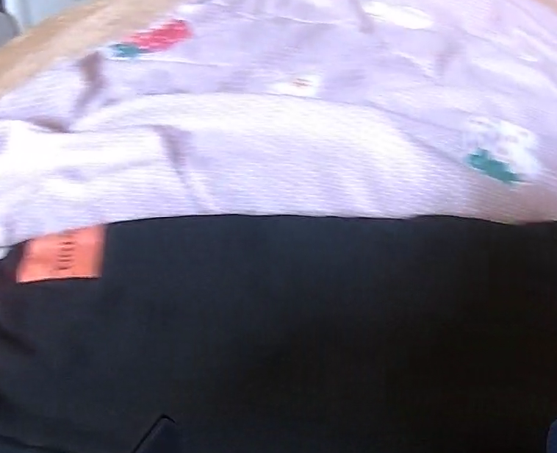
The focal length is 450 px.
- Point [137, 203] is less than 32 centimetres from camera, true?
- Yes.
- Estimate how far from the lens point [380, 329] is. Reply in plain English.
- Point [380, 329] appears at a camera distance of 17.4 centimetres.
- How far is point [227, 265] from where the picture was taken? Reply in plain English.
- The camera sees point [227, 265] at a depth of 19.8 centimetres.
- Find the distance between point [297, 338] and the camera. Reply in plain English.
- Point [297, 338] has a depth from the camera of 17.2 centimetres.
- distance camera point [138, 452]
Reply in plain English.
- Seen from the camera, point [138, 452] lies at a depth of 8.5 centimetres.
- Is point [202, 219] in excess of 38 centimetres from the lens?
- No.
